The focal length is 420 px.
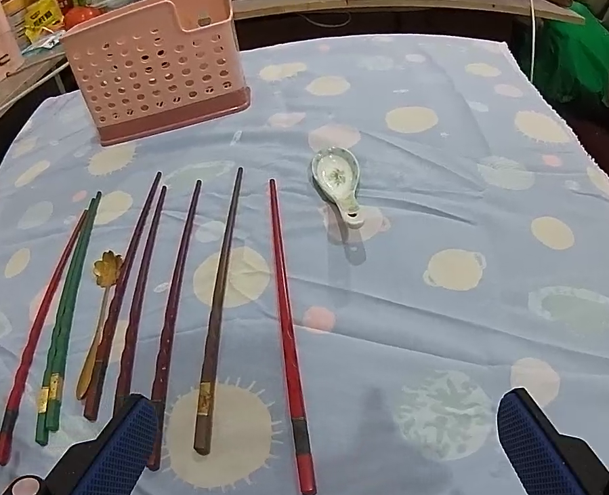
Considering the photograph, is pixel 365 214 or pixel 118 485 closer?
pixel 118 485

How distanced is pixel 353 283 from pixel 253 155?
0.174 meters

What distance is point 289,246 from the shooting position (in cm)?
28.9

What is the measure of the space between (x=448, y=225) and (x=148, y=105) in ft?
1.122

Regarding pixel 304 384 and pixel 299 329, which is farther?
pixel 299 329

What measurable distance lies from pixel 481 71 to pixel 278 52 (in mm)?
282

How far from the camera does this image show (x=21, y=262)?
32.9cm

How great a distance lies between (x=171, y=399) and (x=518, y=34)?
99.0 cm

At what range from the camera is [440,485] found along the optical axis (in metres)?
0.169

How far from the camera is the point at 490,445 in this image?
17.8 cm

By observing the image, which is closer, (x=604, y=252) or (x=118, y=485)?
(x=118, y=485)

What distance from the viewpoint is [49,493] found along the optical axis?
0.204 feet

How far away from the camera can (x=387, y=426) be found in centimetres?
19.5

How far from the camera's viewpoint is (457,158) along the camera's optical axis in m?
0.335

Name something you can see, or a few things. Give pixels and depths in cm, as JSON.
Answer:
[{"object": "dark brown chopstick", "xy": [215, 314], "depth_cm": 25.5}, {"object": "pink perforated plastic holder", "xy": [158, 73], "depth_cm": 39.8}, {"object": "white ceramic spoon", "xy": [338, 185], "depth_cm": 32.6}]

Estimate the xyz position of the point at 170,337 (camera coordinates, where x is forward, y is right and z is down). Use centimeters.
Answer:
(24.9, -8.4, 5.5)

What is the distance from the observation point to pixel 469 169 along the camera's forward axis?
1.060ft

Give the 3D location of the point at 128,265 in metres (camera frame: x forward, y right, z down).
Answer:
(0.299, -0.134, 0.012)
